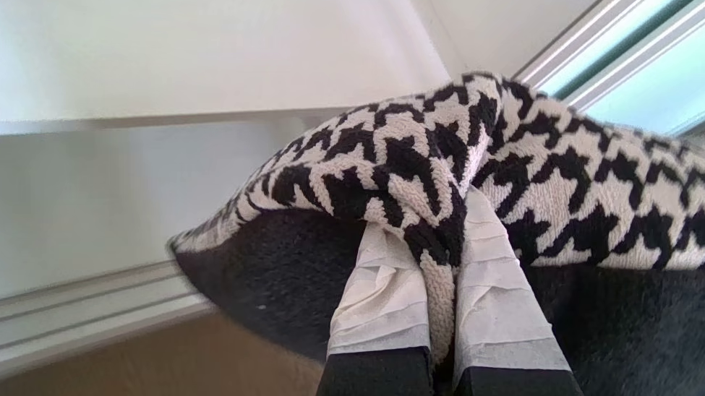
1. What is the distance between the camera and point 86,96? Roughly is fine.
around 46 centimeters
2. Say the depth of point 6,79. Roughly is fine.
around 44 centimeters
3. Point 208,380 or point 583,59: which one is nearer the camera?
point 583,59
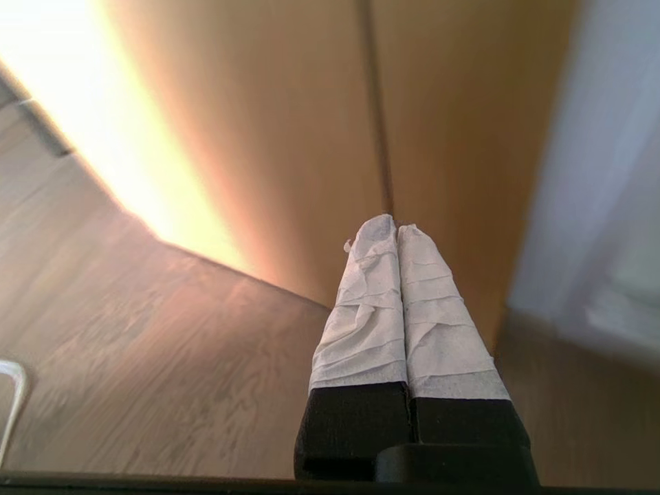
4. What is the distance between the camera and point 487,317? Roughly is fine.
around 62 centimeters
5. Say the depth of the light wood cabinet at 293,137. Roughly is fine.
around 51 centimeters
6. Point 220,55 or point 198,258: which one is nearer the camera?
point 220,55
